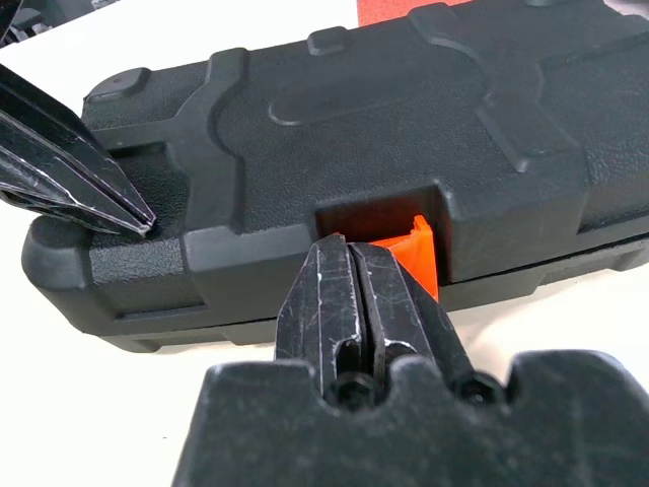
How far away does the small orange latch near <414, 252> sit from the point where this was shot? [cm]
The camera is 11.2 cm from the small orange latch near <414, 252>.
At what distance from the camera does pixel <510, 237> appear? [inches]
Approximately 4.5 in.
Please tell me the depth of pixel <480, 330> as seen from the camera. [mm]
I'd say 146 mm.
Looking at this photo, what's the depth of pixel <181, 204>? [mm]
Maybe 126 mm.
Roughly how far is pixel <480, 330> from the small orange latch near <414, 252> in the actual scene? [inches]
It comes to 2.2 in.
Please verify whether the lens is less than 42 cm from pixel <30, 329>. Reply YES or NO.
YES
